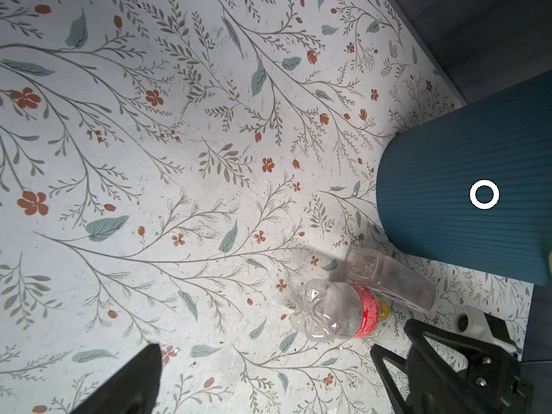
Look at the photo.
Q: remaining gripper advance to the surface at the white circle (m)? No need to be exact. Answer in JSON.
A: {"value_m": 0.17}
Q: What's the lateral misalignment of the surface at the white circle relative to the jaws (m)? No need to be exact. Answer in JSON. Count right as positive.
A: {"right_m": 0.21}
